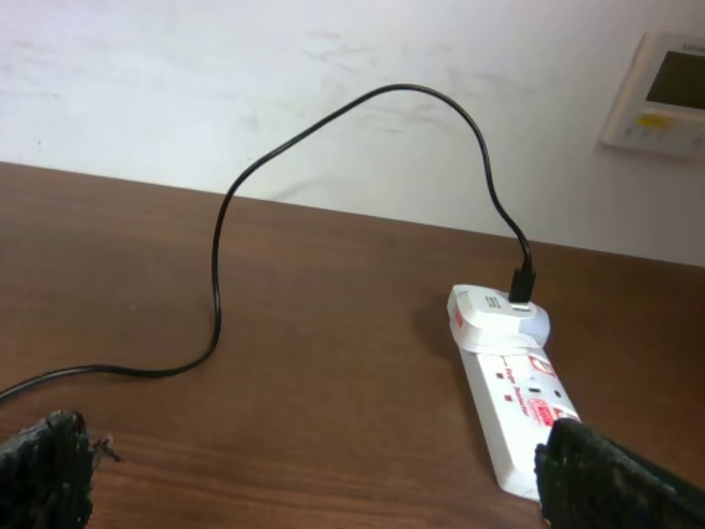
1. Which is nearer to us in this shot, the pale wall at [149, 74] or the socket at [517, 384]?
socket
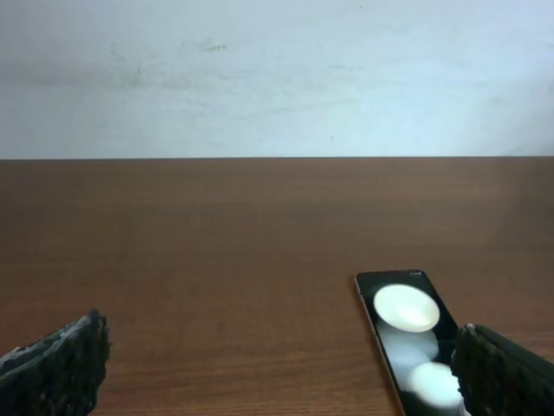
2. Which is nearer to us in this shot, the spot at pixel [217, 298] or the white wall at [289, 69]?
spot at pixel [217, 298]
